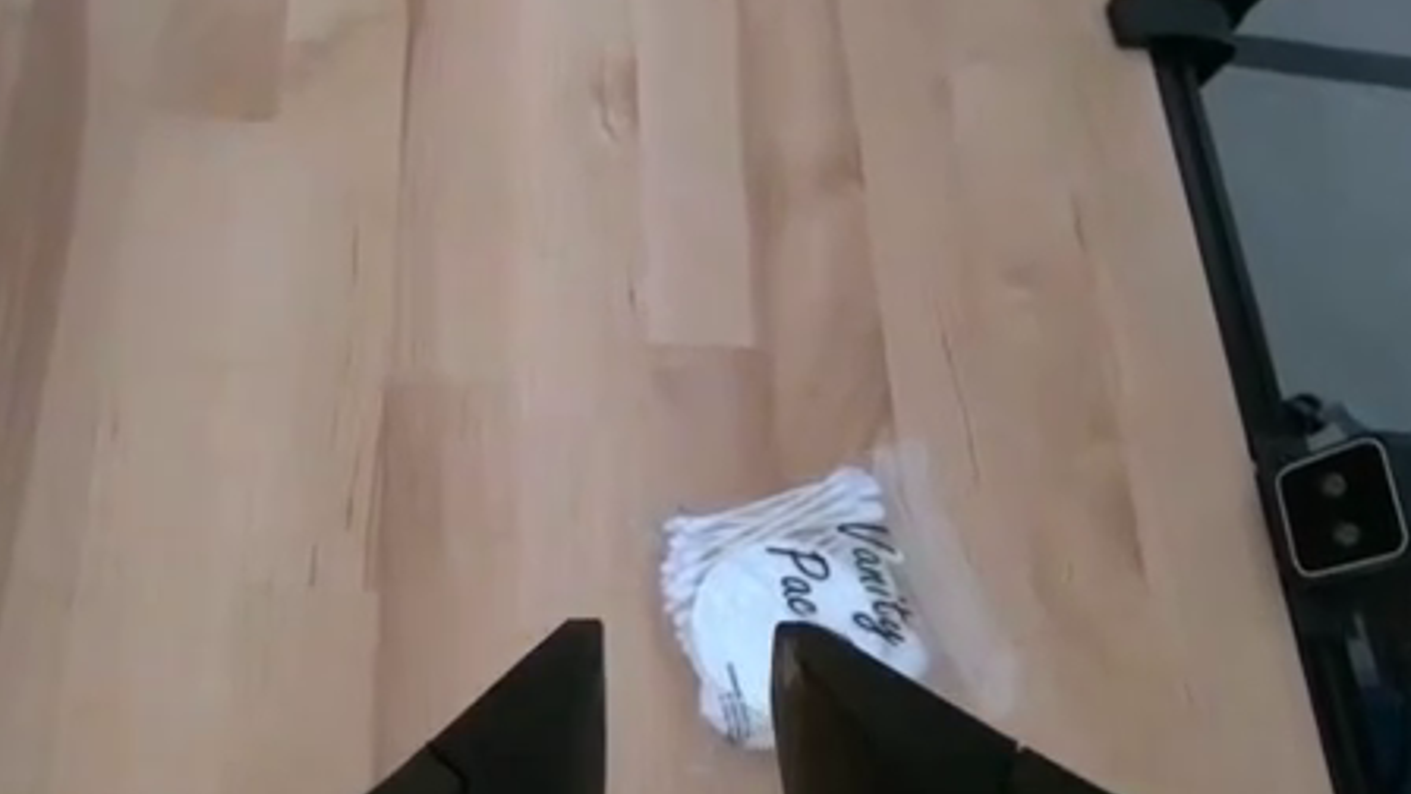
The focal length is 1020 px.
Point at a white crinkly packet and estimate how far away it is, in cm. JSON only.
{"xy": [785, 562], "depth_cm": 32.6}
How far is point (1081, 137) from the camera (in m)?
0.44
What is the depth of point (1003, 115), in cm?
43.7
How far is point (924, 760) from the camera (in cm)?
7.2
